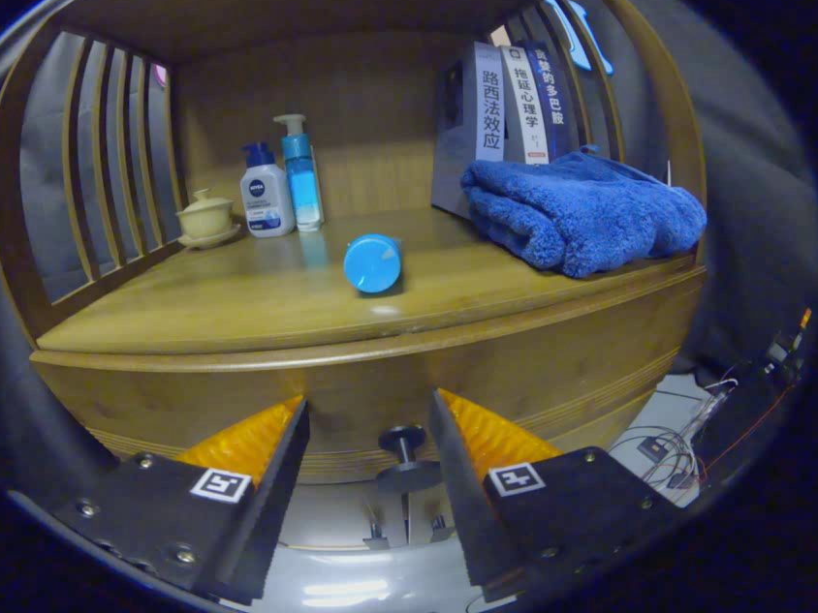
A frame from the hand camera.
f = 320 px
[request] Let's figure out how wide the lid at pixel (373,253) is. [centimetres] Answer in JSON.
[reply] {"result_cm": 3.1}
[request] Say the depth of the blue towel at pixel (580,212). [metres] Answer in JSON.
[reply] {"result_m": 0.151}
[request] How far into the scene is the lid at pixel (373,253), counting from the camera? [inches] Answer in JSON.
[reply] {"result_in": 6.8}
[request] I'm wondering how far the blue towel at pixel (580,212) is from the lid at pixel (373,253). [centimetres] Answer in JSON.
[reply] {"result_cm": 12.4}
